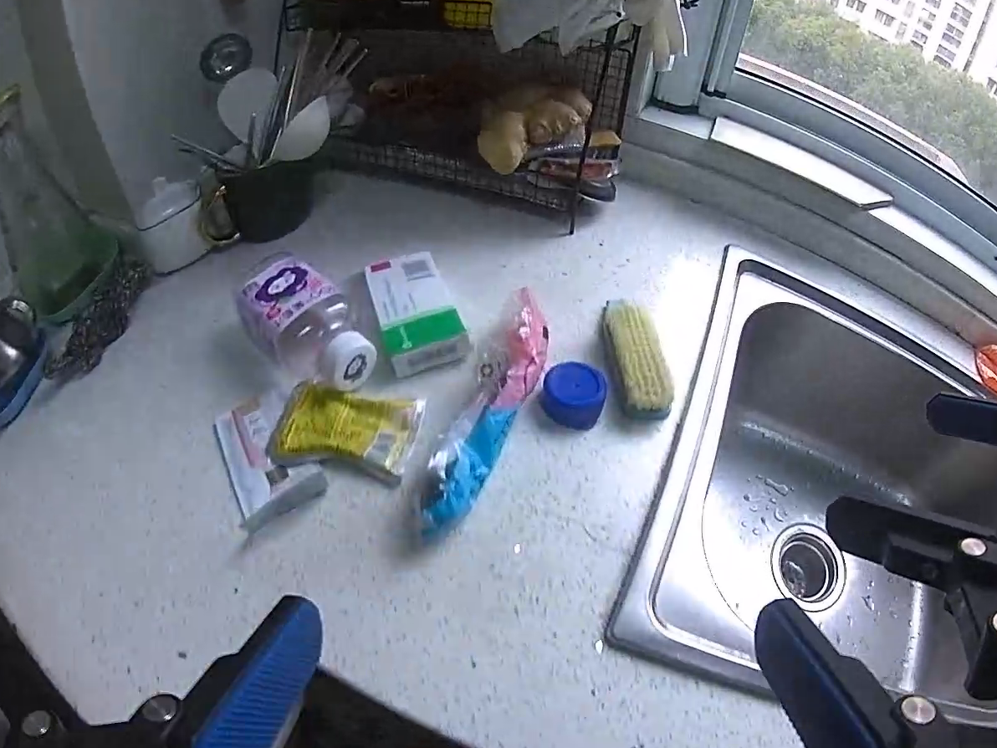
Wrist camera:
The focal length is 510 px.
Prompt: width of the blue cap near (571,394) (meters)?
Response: 0.043 m

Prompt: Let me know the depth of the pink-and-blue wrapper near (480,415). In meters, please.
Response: 0.304 m

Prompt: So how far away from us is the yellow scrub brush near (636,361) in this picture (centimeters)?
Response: 34.3 cm

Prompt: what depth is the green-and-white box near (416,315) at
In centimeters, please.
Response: 35.1 cm

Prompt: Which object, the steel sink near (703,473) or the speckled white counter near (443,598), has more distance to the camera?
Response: the steel sink

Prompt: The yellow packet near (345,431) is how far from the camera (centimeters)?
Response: 32.0 cm

